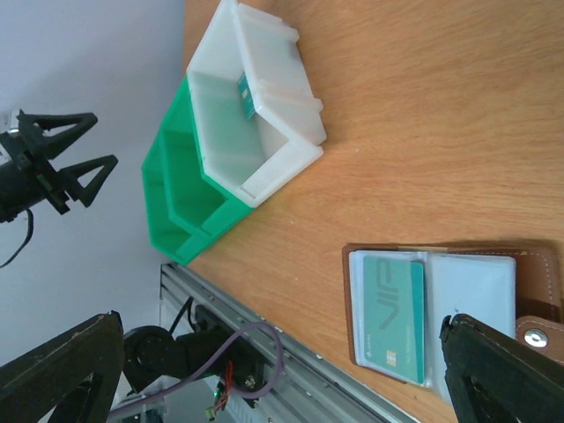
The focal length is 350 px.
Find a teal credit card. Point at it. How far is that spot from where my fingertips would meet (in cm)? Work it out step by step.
Where the fingertips would meet: pixel (281, 331), depth: about 9.5 cm
Teal credit card: pixel (394, 284), depth: about 25.7 cm
Forward = object depth - fingertip depth = 25.7 - 9.5 = 16.2 cm
Right of the fingertips: about 8.5 cm
Down from the fingertips: about 2.2 cm
Distance = sqrt(forward^2 + right^2 + down^2) = sqrt(16.2^2 + 8.5^2 + 2.2^2) = 18.4 cm
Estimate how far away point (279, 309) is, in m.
0.40
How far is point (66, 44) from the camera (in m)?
0.60
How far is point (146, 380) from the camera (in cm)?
39.7
